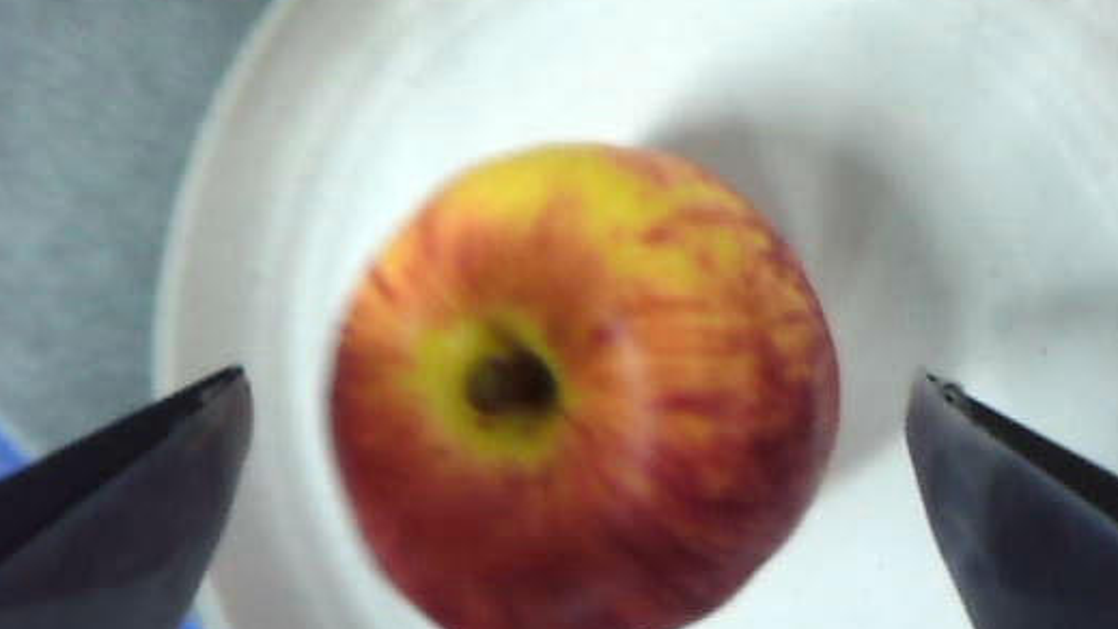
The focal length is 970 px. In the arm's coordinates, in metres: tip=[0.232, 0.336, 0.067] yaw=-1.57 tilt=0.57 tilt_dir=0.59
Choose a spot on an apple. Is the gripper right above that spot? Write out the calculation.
Apple: pixel (584, 401)
Spot straight below the gripper: (597, 393)
Offset right in the picture ≈ 0.004 m
Offset up in the picture ≈ 0.001 m
Picture right, in the arm's axes = (cos(yaw), sin(yaw)) = (cos(-1.57), sin(-1.57)) = (0.001, -1.000)
Picture up, in the arm's axes = (-sin(yaw), cos(yaw)) = (1.000, 0.001)
Move = offset right × picture right + offset up × picture up = 0.004 × (0.001, -1.000) + 0.001 × (1.000, 0.001) = (0.001, -0.004) m
Goal = tip + move = (0.232, 0.336) + (0.001, -0.004) = (0.233, 0.332) m
Distance to move = √(0.001² + (-0.004)²) = 0.004 m
Lined up (within 0.02 m)? 0.004 < 0.02, so yes
